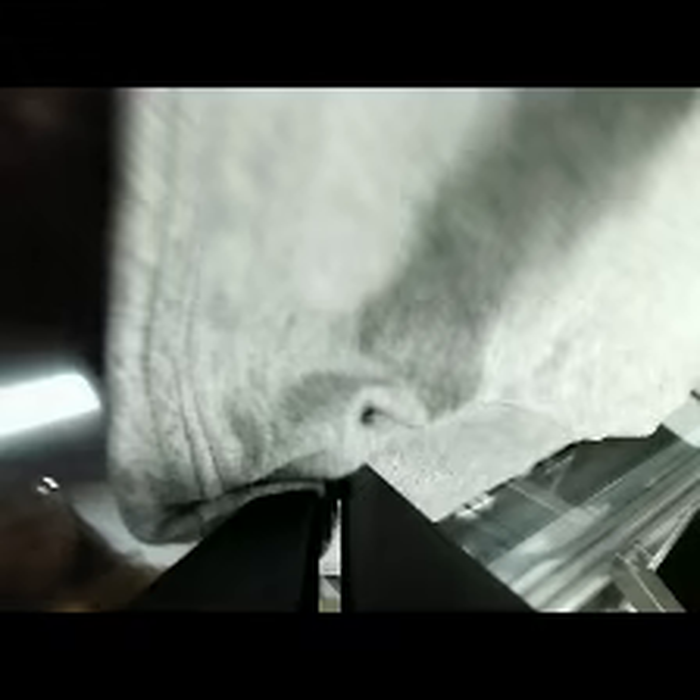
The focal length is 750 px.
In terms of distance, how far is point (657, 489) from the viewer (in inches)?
20.65

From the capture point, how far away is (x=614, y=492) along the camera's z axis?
0.454m

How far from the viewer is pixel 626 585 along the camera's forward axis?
49.9cm

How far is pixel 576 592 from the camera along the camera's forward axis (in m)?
0.487

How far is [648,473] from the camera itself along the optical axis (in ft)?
1.570

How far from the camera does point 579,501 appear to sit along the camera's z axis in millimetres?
420

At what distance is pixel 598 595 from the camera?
50.6 cm

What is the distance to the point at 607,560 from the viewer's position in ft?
1.685
